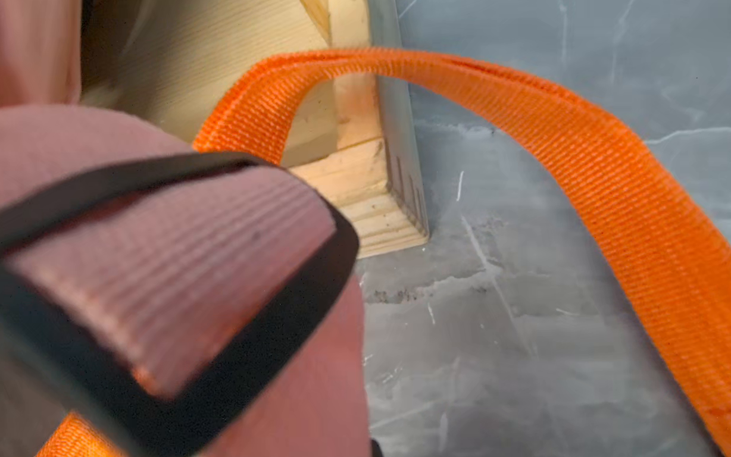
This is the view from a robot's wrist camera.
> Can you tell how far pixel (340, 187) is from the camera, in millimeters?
Seen from the camera, pixel (340, 187) lies at a depth of 118 millimeters.
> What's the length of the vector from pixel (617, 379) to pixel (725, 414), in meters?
The estimated distance from pixel (725, 414) to pixel (617, 379) is 0.025 meters.
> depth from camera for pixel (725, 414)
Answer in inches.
Along the camera's viewing axis, pixel (725, 414) is 4.0 inches out.
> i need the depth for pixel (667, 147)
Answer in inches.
Seen from the camera, pixel (667, 147) lies at a depth of 5.4 inches.
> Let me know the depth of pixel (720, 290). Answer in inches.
The range from the camera to pixel (720, 290) is 3.9 inches.
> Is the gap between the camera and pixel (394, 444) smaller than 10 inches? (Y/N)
Y
